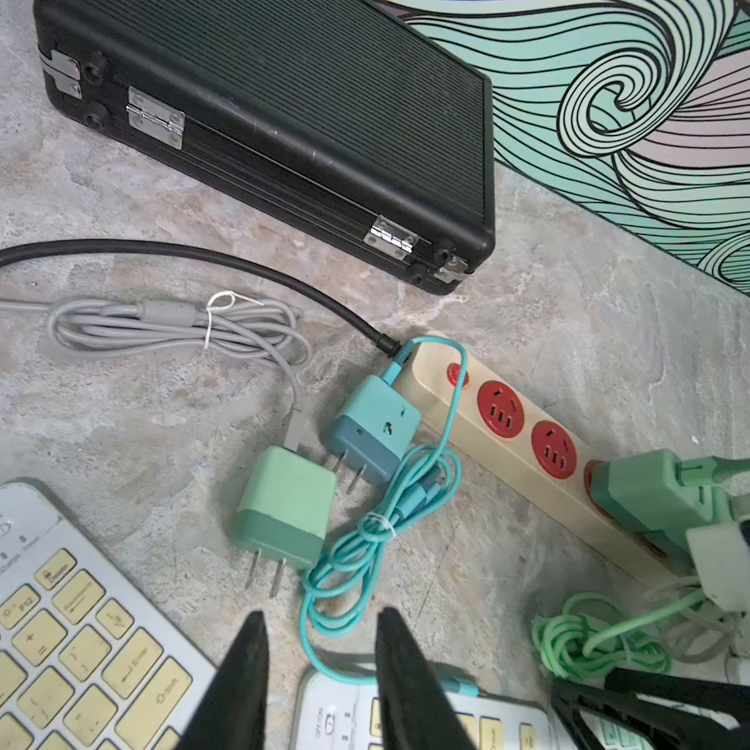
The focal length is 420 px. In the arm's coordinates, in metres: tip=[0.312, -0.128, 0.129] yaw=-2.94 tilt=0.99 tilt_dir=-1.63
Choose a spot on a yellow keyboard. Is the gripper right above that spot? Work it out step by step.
Yellow keyboard: at (57, 665)
Going straight down, the gripper lands at: (227, 617)
Offset right in the image ≈ -0.066 m
Offset up in the image ≈ -0.015 m
Image right, in the arm's axes = (cos(yaw), sin(yaw)) = (cos(-2.94), sin(-2.94)) = (-0.980, -0.200)
Image up, in the arm's axes = (-sin(yaw), cos(yaw)) = (0.200, -0.980)
Move = offset right * image right + offset up * image up = -0.066 * (-0.980, -0.200) + (-0.015) * (0.200, -0.980) = (0.062, 0.028) m
Goal = tip + move = (0.312, -0.128) + (0.062, 0.028) = (0.374, -0.100) m
Length of the move = sqrt(0.062^2 + 0.028^2) = 0.068 m
Lined up (within 0.02 m)? 0.068 >= 0.02, so no
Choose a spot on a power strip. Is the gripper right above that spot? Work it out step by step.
Power strip: at (507, 433)
Going straight down, the gripper lands at: (227, 617)
Offset right in the image ≈ 0.165 m
Offset up in the image ≈ 0.097 m
Image right, in the arm's axes = (cos(yaw), sin(yaw)) = (cos(-2.94), sin(-2.94)) = (-0.980, -0.200)
Image up, in the arm's axes = (-sin(yaw), cos(yaw)) = (0.200, -0.980)
Move = offset right * image right + offset up * image up = 0.165 * (-0.980, -0.200) + 0.097 * (0.200, -0.980) = (-0.142, -0.128) m
Goal = tip + move = (0.312, -0.128) + (-0.142, -0.128) = (0.170, -0.256) m
Length of the move = sqrt((-0.142)^2 + (-0.128)^2) = 0.191 m
Lined up (within 0.02 m)? 0.191 >= 0.02, so no
